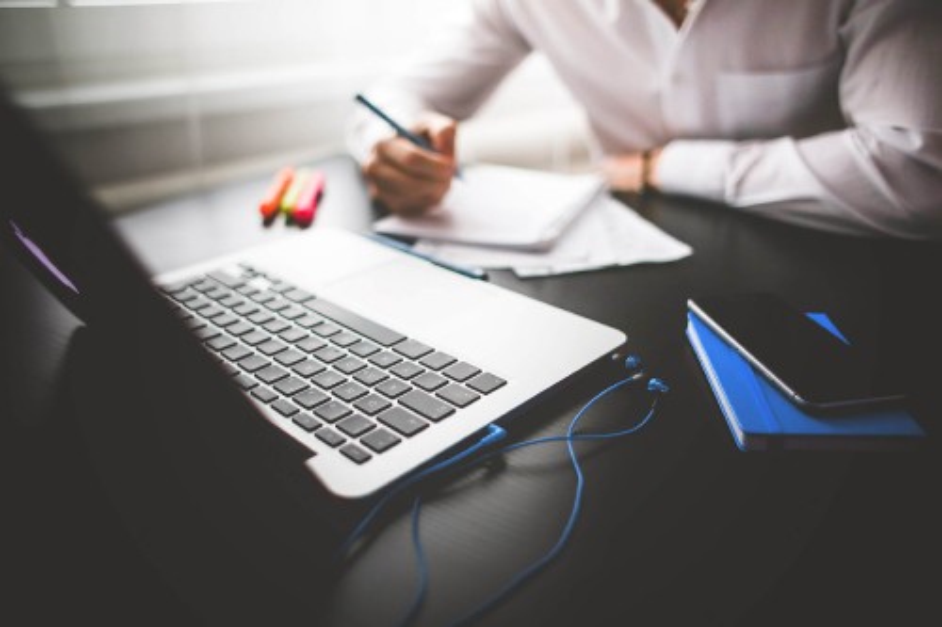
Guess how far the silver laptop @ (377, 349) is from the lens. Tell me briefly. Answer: Roughly 56.4 centimetres.
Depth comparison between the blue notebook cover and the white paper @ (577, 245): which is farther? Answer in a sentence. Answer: That's the white paper.
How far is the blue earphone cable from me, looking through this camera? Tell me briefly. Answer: Around 48.6 centimetres.
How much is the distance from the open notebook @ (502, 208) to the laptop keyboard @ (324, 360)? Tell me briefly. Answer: Looks like 32.0 centimetres.
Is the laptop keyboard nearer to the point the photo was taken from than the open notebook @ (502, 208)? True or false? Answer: true
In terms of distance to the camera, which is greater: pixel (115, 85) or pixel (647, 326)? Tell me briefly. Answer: Farther: pixel (115, 85)
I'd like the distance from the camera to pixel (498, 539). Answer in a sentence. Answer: It's about 43.8 centimetres away.
